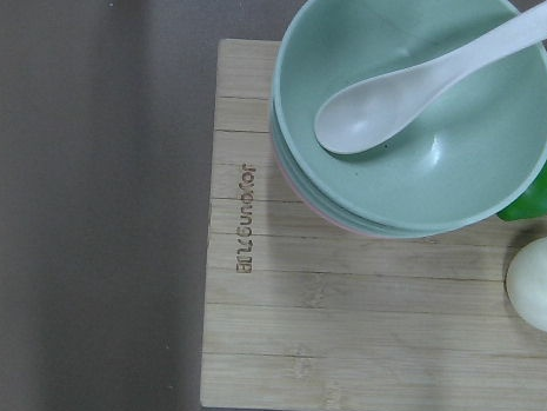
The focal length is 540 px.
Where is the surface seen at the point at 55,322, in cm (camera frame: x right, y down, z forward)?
(-14.1, 7.6, 35.3)

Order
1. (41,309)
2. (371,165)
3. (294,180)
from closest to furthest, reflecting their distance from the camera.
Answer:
(294,180)
(371,165)
(41,309)

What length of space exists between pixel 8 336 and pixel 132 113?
16.6 cm

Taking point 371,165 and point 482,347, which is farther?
point 482,347

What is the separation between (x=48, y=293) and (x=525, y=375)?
31.4 cm

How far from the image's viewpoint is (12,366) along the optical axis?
1.148ft

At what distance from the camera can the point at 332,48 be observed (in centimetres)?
29.5

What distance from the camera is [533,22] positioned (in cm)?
26.0

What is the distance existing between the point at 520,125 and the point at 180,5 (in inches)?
9.24

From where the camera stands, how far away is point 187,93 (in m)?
0.369

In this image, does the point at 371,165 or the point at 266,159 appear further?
the point at 266,159

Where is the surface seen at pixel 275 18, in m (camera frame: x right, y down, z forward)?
(0.002, -0.132, 0.377)

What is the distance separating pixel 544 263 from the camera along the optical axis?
340mm

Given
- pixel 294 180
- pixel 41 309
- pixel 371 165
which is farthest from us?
pixel 41 309

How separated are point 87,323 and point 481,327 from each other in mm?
256

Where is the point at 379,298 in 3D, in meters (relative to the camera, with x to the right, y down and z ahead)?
(0.068, 0.060, 0.359)

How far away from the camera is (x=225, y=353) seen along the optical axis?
351 mm

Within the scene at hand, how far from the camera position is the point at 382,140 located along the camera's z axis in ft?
0.968

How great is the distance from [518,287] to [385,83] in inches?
6.22

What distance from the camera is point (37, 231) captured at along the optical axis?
356mm

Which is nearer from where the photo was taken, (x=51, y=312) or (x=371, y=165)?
(x=371, y=165)

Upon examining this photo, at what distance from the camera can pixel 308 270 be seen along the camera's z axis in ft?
1.169

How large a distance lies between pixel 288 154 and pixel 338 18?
81mm
